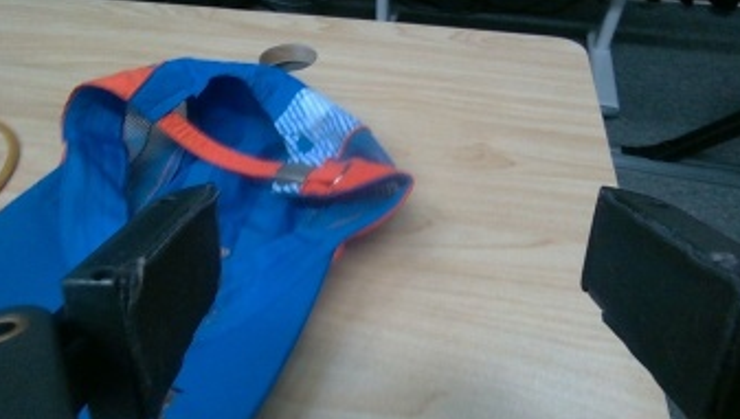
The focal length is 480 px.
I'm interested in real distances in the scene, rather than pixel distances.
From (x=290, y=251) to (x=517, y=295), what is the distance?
11.3 cm

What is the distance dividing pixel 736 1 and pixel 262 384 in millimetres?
2283

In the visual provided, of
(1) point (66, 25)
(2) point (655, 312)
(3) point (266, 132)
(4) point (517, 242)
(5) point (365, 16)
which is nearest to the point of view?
(2) point (655, 312)

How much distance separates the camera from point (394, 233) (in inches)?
10.49

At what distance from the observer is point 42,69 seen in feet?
1.295

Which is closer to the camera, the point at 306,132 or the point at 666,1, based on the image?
the point at 306,132

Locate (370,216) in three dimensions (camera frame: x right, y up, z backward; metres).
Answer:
(0.000, -0.003, -0.230)

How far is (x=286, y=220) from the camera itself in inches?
10.30

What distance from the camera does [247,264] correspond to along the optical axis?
8.82 inches

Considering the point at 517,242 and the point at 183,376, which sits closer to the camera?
the point at 183,376

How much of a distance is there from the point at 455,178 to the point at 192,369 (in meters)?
0.181

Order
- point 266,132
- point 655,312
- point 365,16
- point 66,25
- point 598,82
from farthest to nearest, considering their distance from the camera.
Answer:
point 365,16 > point 598,82 > point 66,25 > point 266,132 > point 655,312

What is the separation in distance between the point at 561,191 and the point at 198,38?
1.123ft

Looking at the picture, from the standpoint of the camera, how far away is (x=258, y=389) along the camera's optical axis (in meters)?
0.189

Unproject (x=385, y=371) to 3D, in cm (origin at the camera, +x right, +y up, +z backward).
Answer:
(0.7, -7.1, -21.1)

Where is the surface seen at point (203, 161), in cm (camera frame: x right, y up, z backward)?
(-9.8, 2.8, -27.5)

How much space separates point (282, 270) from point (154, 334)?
0.485ft

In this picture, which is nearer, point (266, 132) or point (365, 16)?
point (266, 132)

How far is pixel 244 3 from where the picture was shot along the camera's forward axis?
1856mm

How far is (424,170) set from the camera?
0.304m

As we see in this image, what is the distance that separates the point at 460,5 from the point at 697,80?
0.851 meters

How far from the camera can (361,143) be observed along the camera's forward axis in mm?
271

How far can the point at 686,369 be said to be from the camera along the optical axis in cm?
7.4
